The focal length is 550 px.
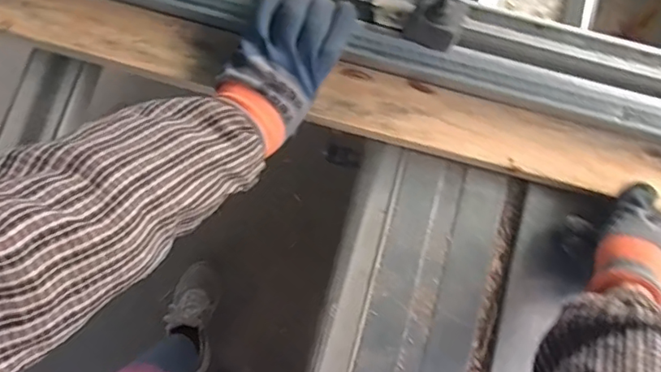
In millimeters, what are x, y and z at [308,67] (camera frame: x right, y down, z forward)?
(-19, -105, 479)

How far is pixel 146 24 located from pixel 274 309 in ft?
2.980

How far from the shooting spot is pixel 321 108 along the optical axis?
1.693ft

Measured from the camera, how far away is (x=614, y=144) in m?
0.525

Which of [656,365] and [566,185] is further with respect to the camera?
[566,185]

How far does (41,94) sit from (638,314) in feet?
1.799

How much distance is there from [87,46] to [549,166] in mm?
455

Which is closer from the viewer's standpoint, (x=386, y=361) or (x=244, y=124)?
(x=244, y=124)

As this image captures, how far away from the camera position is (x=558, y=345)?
0.413 meters

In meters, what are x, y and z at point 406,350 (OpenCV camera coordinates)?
(0.070, 0.152, 0.511)

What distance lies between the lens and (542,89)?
51.3cm

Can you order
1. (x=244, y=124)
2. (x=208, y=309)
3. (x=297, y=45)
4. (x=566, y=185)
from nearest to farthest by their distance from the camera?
1. (x=244, y=124)
2. (x=297, y=45)
3. (x=566, y=185)
4. (x=208, y=309)

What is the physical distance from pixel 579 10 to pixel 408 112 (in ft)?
1.006

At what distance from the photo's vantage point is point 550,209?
540 millimetres

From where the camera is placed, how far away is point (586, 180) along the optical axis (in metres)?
0.517

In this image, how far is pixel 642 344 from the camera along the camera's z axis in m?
0.375

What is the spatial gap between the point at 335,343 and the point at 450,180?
0.192 metres

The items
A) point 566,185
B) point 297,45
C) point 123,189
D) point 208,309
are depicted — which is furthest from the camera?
point 208,309

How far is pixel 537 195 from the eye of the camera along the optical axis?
1.781 feet

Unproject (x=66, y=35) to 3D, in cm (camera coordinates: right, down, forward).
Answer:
(-25.3, -14.4, 51.3)

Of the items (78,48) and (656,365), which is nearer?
(656,365)

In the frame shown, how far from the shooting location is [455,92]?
1.724ft

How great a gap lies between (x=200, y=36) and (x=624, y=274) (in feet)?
1.391
